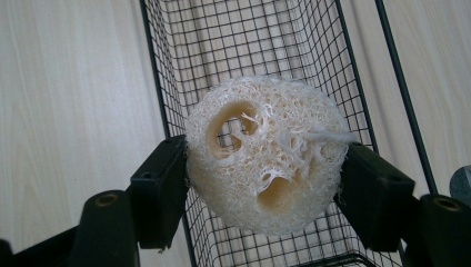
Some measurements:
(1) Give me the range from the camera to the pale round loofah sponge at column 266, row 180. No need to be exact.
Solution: approx. 0.08 meters
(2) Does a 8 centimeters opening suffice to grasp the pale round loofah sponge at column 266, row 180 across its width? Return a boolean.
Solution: true
